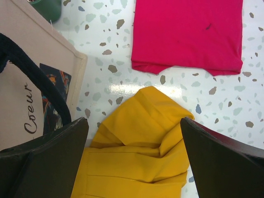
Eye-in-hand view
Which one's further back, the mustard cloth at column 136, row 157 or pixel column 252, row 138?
pixel column 252, row 138
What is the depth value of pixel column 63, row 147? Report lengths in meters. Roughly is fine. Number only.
0.10
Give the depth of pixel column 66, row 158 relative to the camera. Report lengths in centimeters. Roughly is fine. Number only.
10
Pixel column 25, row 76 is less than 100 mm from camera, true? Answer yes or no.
No.
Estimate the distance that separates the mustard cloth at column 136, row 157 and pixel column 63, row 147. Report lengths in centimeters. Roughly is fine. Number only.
22
